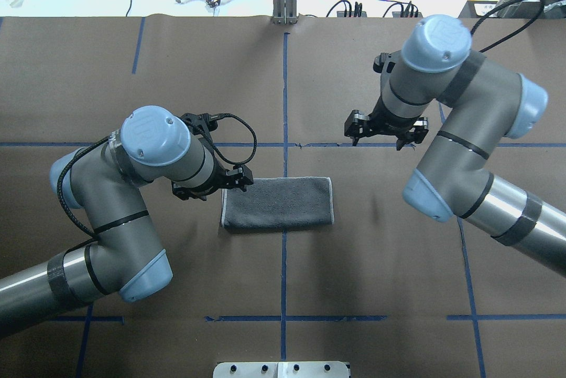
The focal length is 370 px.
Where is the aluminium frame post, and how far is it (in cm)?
(284, 11), 99.1 cm
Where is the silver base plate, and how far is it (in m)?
(224, 369), 0.709 m
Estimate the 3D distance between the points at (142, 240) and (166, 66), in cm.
63.2
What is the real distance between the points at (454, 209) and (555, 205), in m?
0.521
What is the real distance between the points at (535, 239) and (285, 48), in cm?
77.0
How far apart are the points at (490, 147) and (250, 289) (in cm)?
52.9
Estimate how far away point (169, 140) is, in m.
0.461
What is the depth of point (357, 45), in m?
1.011
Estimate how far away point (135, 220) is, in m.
0.501
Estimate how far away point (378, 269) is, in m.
0.792
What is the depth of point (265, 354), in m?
0.733
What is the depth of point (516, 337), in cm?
74.8
